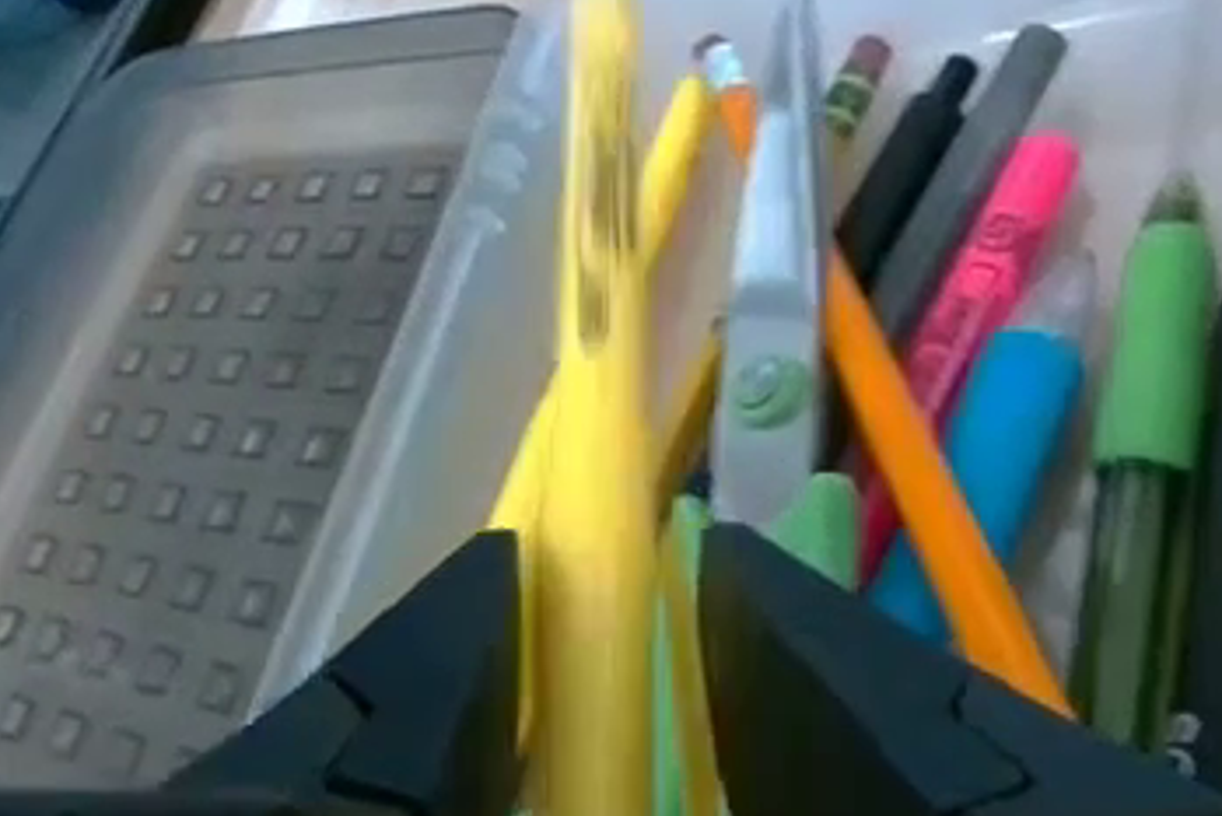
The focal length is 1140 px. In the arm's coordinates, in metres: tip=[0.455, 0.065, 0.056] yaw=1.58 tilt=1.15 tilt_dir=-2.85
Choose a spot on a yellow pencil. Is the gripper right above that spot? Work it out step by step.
Yellow pencil: pixel (593, 485)
Going straight down, the gripper lands at: (617, 583)
Gap right in the image ≈ 0.000 m
Gap up in the image ≈ 0.009 m
Image right, in the arm's axes = (cos(yaw), sin(yaw)) = (cos(1.58), sin(1.58)) = (-0.009, 1.000)
Image up, in the arm's axes = (-sin(yaw), cos(yaw)) = (-1.000, -0.009)
Move = gap right × image right + gap up × image up = 0.000 × (-0.009, 1.000) + 0.009 × (-1.000, -0.009) = (-0.009, 0.000) m
Target = tip + move = (0.455, 0.065) + (-0.009, 0.000) = (0.446, 0.065) m
Length of the move = √((-0.009)² + 0.000²) = 0.009 m
Lined up (within 0.02 m)? 0.009 < 0.02, so yes
